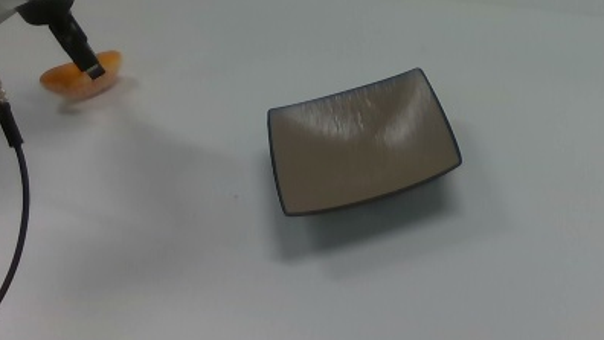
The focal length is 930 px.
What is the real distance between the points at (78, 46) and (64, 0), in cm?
6.4
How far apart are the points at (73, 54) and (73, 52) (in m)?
0.002
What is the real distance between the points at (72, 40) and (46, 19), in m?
0.044
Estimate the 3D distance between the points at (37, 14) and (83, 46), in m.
0.072
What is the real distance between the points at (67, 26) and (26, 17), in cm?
5.4
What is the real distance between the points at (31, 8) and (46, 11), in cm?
2.0
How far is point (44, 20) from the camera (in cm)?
123.8
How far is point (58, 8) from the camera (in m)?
1.237
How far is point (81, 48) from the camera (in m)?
1.254
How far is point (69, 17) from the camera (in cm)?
127.9
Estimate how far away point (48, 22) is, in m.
1.241
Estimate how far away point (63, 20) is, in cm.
125.2
